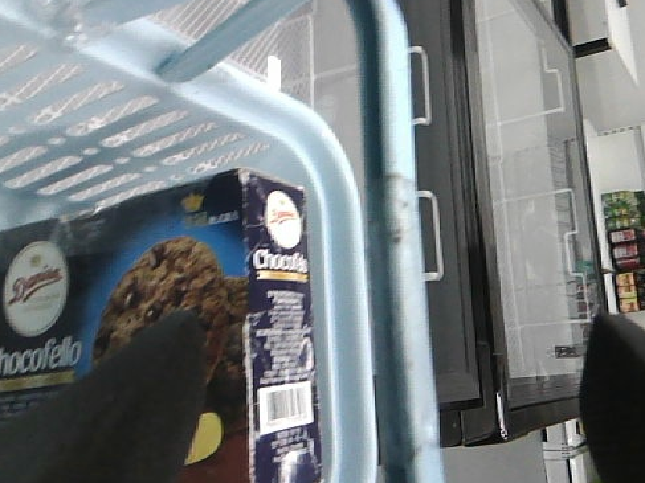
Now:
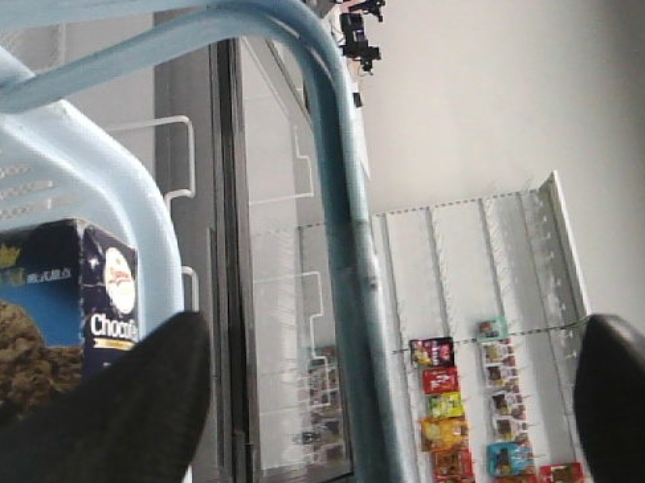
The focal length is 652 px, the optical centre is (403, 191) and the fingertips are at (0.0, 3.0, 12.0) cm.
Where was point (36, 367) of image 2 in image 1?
[217, 293]
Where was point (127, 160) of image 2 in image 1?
[297, 109]
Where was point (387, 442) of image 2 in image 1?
[399, 389]
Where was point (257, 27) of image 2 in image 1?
out of view
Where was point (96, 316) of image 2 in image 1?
[259, 252]
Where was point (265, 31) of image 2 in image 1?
out of view
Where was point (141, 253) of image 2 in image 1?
[322, 191]
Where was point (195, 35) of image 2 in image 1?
out of view
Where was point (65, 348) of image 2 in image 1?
[236, 279]
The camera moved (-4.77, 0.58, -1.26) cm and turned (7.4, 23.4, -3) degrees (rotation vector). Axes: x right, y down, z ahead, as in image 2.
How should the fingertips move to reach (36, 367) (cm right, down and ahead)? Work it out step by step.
Same point in image 1: (217, 293)
Lens distortion: small
With the camera's turn undone = (217, 293) rotated by (-7.4, -23.4, 3) degrees = (-155, 399)
Shift in x = -155 - 36 = -191 px
Pixels from centre = -155 - 403 = -558 px
Depth = (focal length * move right - pixels from centre * move ahead) / shift = (652 * (-4.77) - (-558) * (-1.26)) / (-191) = (-3110.04 - 703.08) / (-191) = -3813.12 / (-191) = 20.0 cm
Right of the camera = (x - centre x) * depth / focal length = (36 - 403) * 20.0 / 652 = -11.3 cm
Down from the camera = (y - centre y) * depth / focal length = (367 - 191) * 20.0 / 652 = 5.4 cm
From the fingertips = (right, down, depth) - fingertips = (-11.3, 5.4, 20.0) - (0.0, 3.0, 12.0) = (-11.3, 2.4, 8.0) cm
Would the fingertips close on that exact spot? no
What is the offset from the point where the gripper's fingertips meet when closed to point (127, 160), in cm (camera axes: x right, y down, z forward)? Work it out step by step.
Same point in image 1: (297, 109)
Lens distortion: small
With the camera's turn undone = (297, 109) rotated by (-7.4, -23.4, 3) degrees = (-9, 174)
Shift in x = -9 - 127 = -136 px
Pixels from centre = -9 - 403 = -412 px
Depth = (focal length * move right - pixels from centre * move ahead) / shift = (652 * (-4.77) - (-412) * (-1.26)) / (-136) = (-3110.04 - 519.12) / (-136) = -3629.16 / (-136) = 26.7 cm
Right of the camera = (x - centre x) * depth / focal length = (127 - 403) * 26.7 / 652 = -11.3 cm
Down from the camera = (y - centre y) * depth / focal length = (160 - 191) * 26.7 / 652 = -1.3 cm
From the fingertips = (right, down, depth) - fingertips = (-11.3, -1.3, 26.7) - (0.0, 3.0, 12.0) = (-11.3, -4.3, 14.7) cm
Would the fingertips close on that exact spot? no
